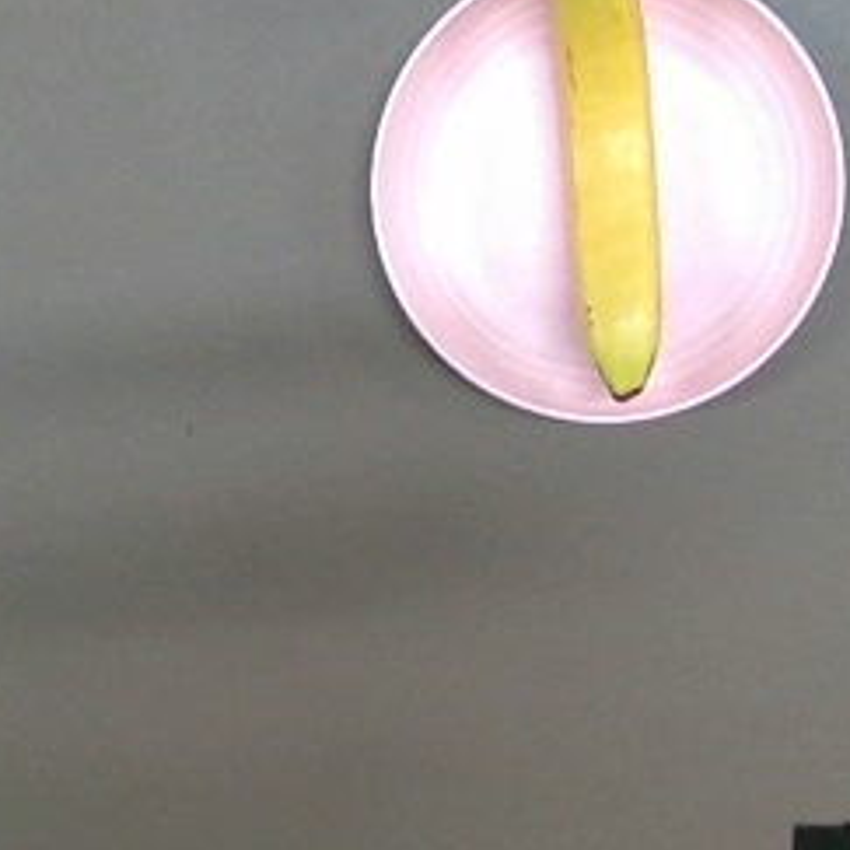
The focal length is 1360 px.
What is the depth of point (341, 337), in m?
0.604
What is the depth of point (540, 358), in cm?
59.0
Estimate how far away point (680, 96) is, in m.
0.568
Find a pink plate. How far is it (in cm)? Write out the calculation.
Location: (470, 197)
Edges: (376, 212), (846, 165)
Size in pixels = sqrt((846 - 376)**2 + (212 - 165)**2) = 472 px
Real size ~ 19.8 cm
Distance from the camera = focal length * real size / size in pixels = 1360 * 19.8 / 472 = 57.1 cm
